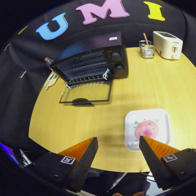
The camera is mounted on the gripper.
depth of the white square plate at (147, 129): 23.4 cm.
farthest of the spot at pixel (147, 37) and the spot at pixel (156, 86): The spot at pixel (147, 37).
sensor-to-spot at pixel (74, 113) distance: 39.8 cm.
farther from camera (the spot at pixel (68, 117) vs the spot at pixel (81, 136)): The spot at pixel (68, 117).
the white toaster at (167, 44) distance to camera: 28.0 cm.
